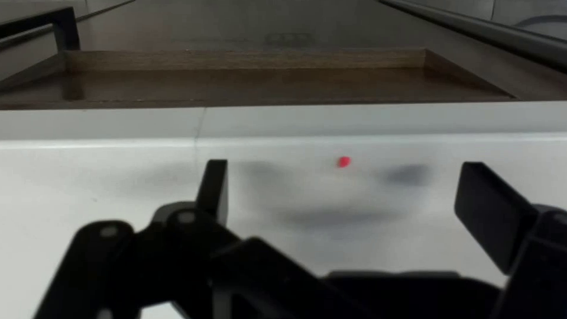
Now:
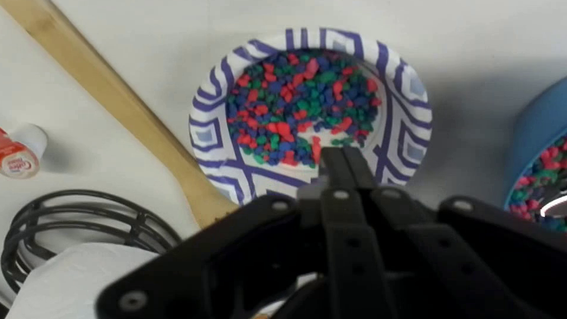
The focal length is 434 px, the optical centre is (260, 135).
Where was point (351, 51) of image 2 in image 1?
out of view
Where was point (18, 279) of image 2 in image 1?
out of view
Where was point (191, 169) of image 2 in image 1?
out of view
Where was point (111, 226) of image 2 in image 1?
out of view
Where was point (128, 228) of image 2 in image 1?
out of view
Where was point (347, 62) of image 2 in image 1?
out of view
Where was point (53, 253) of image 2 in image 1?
out of view
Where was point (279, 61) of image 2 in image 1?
out of view
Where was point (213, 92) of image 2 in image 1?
out of view
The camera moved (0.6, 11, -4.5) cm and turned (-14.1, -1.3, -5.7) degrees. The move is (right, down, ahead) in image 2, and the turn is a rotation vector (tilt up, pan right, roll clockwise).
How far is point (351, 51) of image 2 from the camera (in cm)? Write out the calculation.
Match in image 1: out of view, so can't triangulate
Depth ≈ 23.4 cm
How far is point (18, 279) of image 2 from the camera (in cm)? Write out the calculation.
Match in image 1: out of view, so can't triangulate
Depth ≈ 38.3 cm
